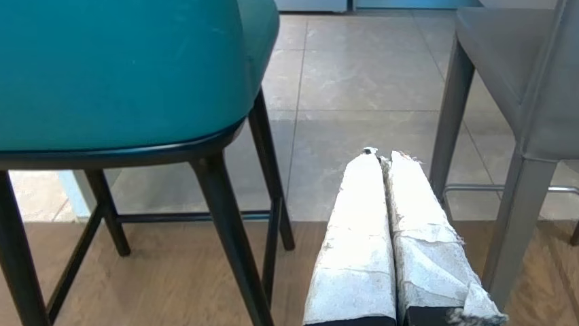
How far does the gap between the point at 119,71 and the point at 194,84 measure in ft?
0.209

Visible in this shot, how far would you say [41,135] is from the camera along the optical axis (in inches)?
17.86

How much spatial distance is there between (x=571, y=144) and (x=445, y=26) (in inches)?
82.46

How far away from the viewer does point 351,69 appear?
6.366 ft

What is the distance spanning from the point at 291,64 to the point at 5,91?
163.4 cm

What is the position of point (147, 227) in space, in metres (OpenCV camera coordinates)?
(-0.356, 0.167, 1.166)

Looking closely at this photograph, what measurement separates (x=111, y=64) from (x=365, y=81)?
60.22 inches

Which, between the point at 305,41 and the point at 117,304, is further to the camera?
the point at 305,41

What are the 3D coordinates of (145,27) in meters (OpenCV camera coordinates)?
(-0.116, -0.109, 0.383)

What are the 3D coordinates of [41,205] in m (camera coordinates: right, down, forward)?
(-0.662, 0.119, 1.264)

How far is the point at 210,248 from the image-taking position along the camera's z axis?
3.597 feet

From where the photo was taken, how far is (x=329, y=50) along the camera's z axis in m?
2.121

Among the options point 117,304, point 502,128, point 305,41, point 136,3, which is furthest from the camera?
point 305,41

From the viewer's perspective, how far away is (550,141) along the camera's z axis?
433 mm

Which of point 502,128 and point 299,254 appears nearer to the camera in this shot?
point 299,254

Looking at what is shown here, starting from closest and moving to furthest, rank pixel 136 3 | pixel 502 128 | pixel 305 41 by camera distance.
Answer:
pixel 136 3 < pixel 502 128 < pixel 305 41

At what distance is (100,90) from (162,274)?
2.322ft

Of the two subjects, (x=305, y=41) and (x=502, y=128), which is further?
(x=305, y=41)

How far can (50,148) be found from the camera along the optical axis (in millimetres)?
466

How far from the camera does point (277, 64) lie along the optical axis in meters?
2.003

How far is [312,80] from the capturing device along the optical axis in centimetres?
185.1

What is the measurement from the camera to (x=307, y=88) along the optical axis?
1.793 metres

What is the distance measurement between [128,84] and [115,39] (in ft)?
0.143
